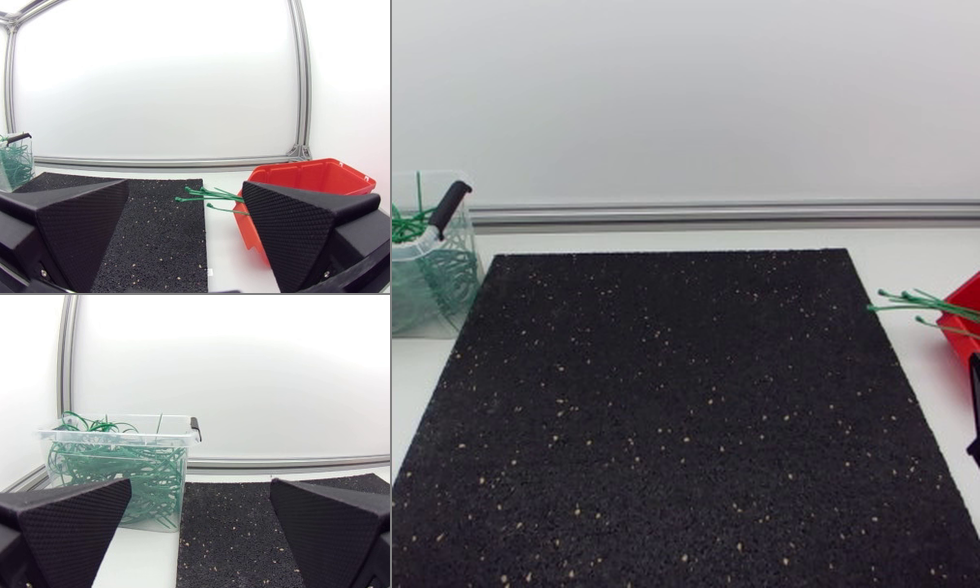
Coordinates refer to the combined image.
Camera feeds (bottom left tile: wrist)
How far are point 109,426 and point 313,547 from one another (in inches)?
16.47

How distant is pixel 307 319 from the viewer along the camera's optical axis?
1.774ft

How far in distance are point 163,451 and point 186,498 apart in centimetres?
18.6

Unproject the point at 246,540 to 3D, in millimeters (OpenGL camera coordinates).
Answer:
(81, -158, -321)

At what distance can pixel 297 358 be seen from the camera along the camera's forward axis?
575mm

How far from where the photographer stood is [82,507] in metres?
0.073

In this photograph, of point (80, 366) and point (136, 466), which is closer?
point (136, 466)

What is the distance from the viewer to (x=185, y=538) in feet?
1.070

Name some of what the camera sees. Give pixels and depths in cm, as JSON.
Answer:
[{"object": "bin", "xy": [124, 466], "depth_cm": 31.1}]

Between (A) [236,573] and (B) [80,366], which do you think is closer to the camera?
(A) [236,573]

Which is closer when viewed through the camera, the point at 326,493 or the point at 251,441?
the point at 326,493

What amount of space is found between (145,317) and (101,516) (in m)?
0.606

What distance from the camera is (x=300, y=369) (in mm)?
585

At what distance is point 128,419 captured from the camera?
1.489 ft

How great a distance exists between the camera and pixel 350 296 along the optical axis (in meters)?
0.505

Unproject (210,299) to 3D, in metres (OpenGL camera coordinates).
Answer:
(0.042, 0.402, -0.530)

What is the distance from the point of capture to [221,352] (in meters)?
0.574

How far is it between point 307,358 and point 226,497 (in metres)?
0.477
